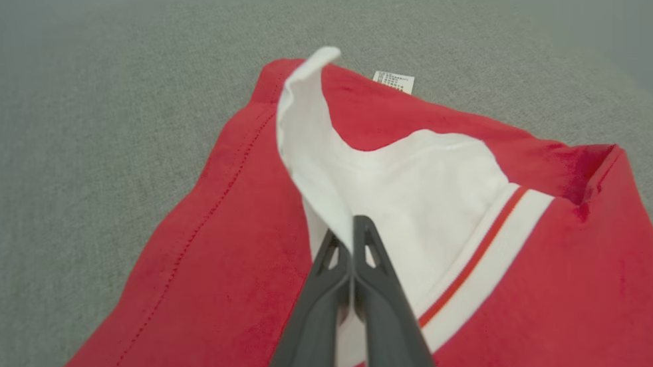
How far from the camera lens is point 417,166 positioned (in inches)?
6.66

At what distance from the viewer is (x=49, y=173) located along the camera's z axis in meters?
0.186

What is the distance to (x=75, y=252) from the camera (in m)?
0.159

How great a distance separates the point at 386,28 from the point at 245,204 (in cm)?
20.4

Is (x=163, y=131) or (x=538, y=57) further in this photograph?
(x=538, y=57)

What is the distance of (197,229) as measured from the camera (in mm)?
166

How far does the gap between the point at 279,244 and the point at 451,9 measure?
0.949 ft

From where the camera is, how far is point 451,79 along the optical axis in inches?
9.66

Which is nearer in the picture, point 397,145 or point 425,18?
point 397,145

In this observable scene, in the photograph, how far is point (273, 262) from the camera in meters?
0.156

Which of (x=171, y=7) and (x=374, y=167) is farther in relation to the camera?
(x=171, y=7)

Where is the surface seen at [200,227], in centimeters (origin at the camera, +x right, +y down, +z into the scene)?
(-6.4, 2.2, 16.7)

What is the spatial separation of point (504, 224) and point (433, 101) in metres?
0.108

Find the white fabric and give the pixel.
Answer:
(419,175)

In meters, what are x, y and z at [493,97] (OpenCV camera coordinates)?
(0.121, -0.063, 0.236)

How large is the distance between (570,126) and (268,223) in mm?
219

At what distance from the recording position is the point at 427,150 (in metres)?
0.175

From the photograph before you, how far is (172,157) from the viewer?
19.0 cm
